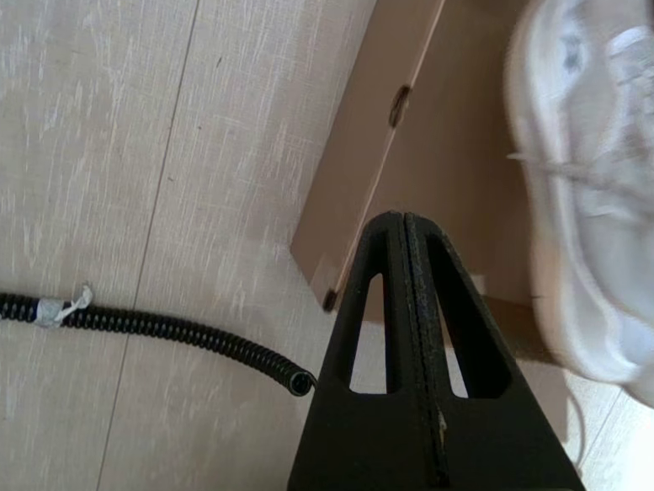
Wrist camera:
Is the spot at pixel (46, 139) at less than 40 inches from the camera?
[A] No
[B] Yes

[B]

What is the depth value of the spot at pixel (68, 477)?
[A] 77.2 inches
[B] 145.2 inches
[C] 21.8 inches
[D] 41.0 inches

[C]

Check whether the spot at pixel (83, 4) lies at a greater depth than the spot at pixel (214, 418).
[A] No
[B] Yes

[A]

